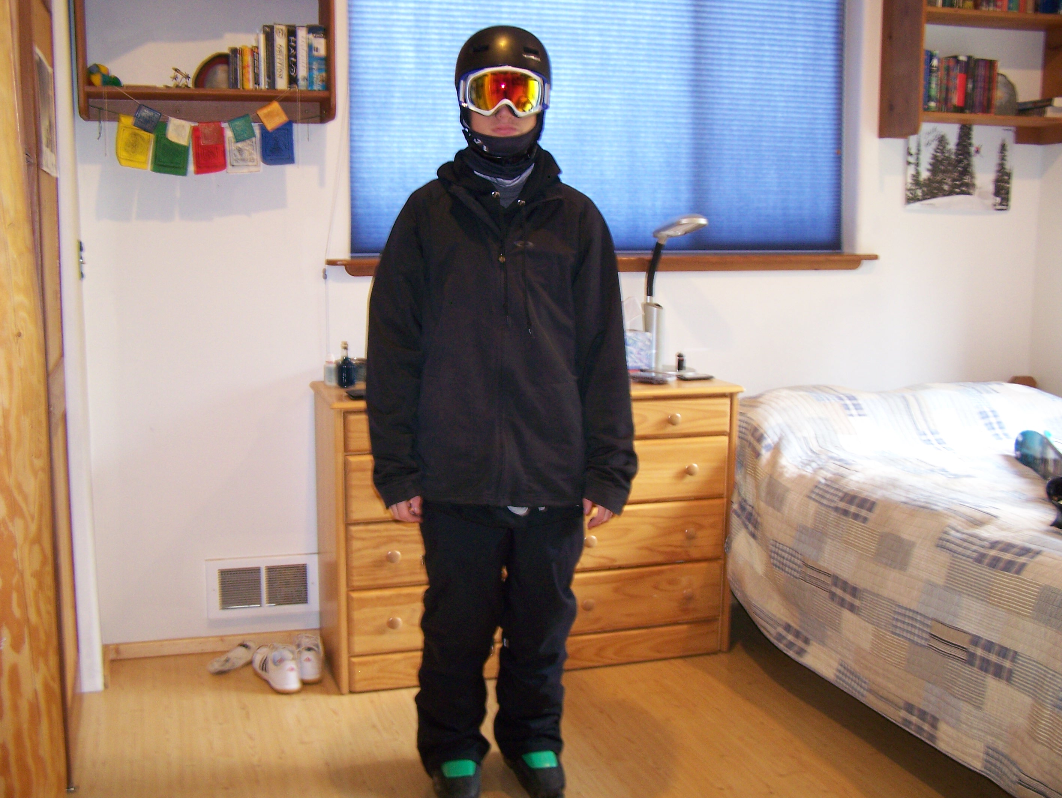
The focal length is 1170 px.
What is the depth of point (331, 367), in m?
3.639
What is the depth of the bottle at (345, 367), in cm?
360.8
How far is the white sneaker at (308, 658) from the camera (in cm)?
361.5
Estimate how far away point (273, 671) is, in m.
3.475
